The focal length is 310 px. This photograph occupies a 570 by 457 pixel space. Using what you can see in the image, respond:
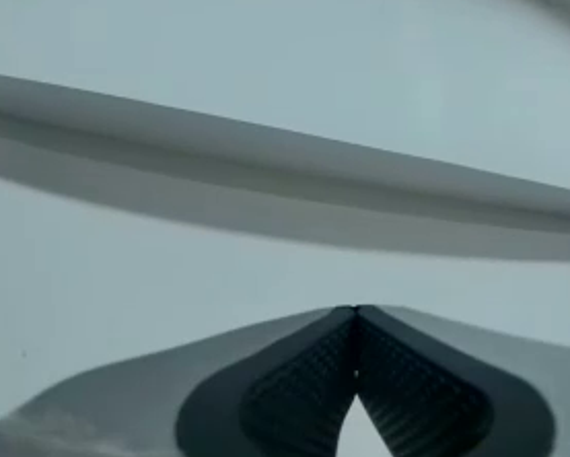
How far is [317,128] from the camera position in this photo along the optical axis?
0.544 meters

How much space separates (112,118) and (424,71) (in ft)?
2.396

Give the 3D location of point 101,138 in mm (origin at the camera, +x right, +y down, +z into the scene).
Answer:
(-407, -176, 633)

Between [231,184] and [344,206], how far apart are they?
24.9 cm

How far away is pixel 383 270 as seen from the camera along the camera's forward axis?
0.649 meters

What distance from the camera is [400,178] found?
2.104 ft

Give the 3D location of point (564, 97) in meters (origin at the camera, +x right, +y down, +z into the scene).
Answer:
(0.997, -0.417, 0.767)

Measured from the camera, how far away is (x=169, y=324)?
56.3 cm

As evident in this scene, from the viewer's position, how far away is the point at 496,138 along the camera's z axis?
0.619 metres

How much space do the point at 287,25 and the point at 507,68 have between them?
0.732 meters

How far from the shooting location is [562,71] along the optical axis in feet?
2.752

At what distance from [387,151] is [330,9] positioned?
1.531 ft

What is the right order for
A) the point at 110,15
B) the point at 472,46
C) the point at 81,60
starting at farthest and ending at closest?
the point at 472,46
the point at 110,15
the point at 81,60

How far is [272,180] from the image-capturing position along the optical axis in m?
0.670

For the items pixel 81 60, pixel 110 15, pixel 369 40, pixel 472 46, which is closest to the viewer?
pixel 81 60

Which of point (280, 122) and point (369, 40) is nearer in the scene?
point (280, 122)

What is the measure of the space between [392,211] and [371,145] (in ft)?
0.669

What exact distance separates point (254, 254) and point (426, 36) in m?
0.766

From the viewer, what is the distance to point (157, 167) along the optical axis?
0.639m

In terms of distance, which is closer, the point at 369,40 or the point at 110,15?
the point at 110,15

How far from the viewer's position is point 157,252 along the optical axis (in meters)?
0.594

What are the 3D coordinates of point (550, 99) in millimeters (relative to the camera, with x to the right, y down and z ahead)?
(877, -384, 737)

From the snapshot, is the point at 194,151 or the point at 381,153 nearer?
the point at 381,153
